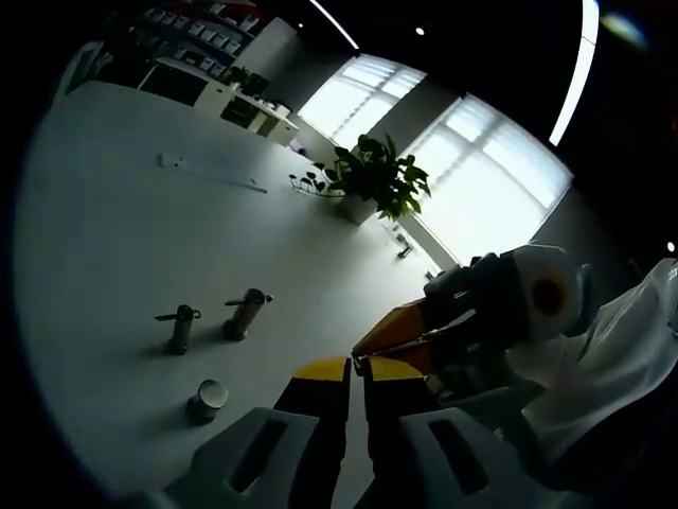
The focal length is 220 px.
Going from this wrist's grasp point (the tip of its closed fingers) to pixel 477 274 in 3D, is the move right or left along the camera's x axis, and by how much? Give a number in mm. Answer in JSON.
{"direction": "right", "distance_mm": 88}

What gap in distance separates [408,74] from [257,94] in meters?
2.376

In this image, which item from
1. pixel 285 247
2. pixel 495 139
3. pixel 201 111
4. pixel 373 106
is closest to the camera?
pixel 285 247

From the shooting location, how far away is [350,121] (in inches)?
118.96

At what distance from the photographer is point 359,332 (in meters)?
0.382

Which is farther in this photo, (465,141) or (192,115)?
(465,141)

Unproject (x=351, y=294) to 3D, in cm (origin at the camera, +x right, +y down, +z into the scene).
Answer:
(-0.5, 7.1, 46.2)

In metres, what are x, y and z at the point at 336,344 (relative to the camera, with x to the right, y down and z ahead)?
(-0.026, 0.126, 0.319)

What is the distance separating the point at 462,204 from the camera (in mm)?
2275

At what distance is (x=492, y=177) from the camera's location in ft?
6.832

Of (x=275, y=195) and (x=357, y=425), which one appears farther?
(x=275, y=195)

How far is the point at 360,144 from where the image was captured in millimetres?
816

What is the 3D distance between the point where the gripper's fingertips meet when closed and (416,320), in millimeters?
45

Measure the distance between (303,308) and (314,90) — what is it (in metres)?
4.522

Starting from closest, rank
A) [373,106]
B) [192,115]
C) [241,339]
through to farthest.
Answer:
1. [241,339]
2. [192,115]
3. [373,106]

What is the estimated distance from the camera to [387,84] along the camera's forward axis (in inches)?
106.99

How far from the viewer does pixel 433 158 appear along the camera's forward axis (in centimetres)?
240.2

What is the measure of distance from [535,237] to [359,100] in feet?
10.338

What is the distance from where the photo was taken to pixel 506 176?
1.992m

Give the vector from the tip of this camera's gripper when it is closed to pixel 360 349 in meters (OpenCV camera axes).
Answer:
(0.001, -0.005, 0.012)

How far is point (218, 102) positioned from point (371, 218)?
2.408 m

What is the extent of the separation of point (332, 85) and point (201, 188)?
13.691 ft

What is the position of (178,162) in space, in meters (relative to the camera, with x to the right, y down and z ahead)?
(-0.357, -0.198, 0.323)

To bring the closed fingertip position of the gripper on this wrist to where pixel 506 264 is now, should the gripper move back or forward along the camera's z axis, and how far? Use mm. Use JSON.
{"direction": "forward", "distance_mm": 28}

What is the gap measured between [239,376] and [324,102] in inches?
166.94

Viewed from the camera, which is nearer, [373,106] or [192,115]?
[192,115]

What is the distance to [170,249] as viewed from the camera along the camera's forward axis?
0.684 feet
